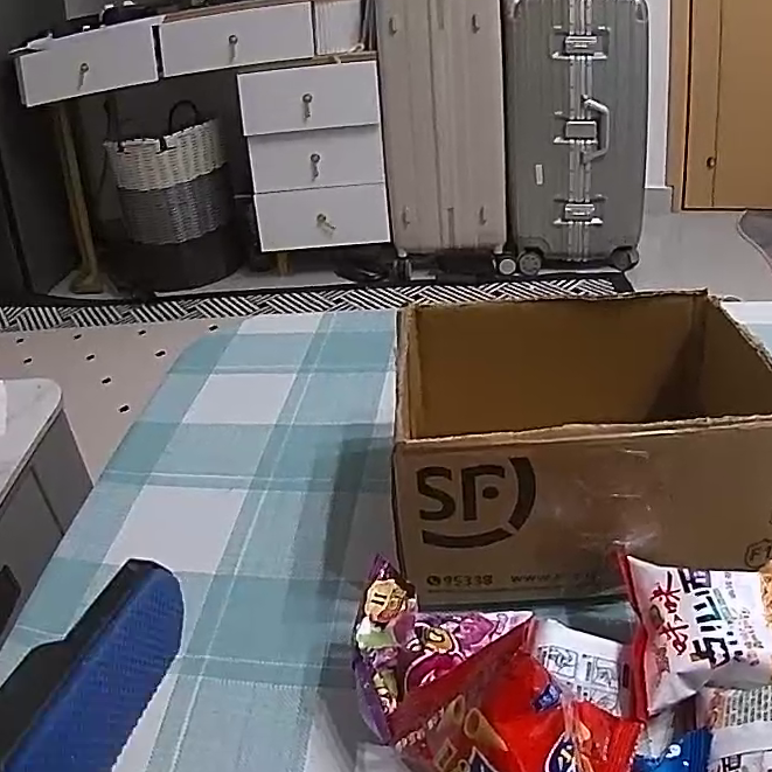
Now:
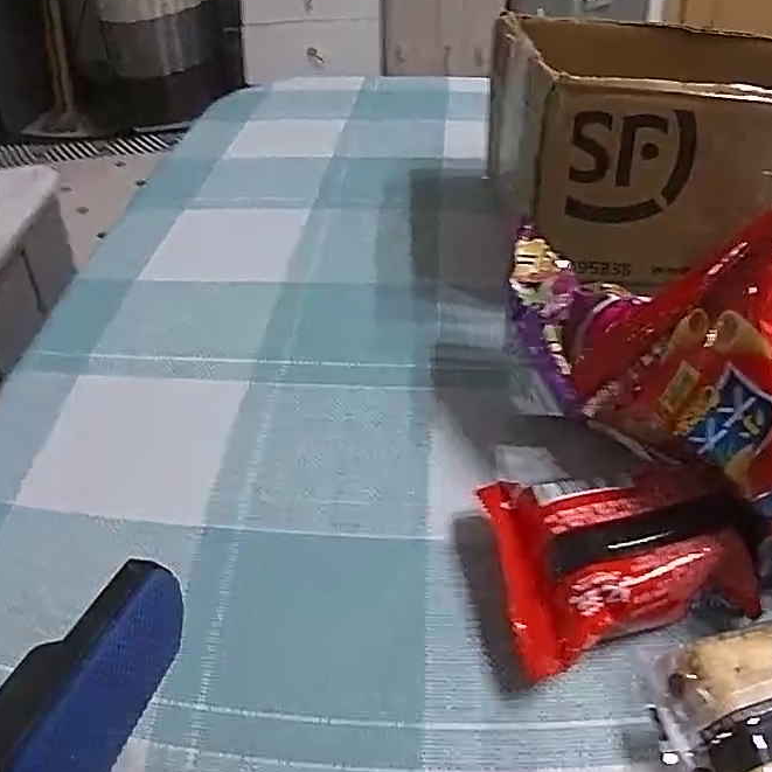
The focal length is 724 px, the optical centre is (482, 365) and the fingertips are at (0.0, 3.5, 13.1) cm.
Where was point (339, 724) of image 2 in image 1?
out of view
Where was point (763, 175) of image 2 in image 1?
[607, 497]
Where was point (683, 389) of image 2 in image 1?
[447, 757]
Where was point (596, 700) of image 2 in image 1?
out of view
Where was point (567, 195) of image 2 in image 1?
[422, 530]
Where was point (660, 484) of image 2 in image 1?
out of view
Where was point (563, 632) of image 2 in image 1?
out of view
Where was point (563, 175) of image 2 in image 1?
[415, 516]
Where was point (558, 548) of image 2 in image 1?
out of view
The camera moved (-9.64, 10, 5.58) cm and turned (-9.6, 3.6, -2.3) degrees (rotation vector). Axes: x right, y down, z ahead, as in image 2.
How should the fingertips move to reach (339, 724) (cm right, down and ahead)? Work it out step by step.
Same point in image 1: out of view, so can't triangulate
Depth ≈ 19.7 cm
Right of the camera ≈ -4.3 cm
Down from the camera ≈ 10.9 cm
Offset = (right, down, depth) - fingertips = (-4.3, 10.9, 19.7) - (0.0, 3.5, 13.1) = (-4.3, 7.4, 6.6) cm
Is that point where the fingertips would close? no
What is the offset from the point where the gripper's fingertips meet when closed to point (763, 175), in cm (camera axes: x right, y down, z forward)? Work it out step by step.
Same point in image 1: (607, 497)
Lens distortion: too large to triangulate
Depth ≈ 32.4 cm
Right of the camera ≈ 13.6 cm
Down from the camera ≈ -9.2 cm
Offset = (right, down, depth) - fingertips = (13.6, -9.2, 32.4) - (0.0, 3.5, 13.1) = (13.6, -12.7, 19.3) cm
Is that point where the fingertips would close? no
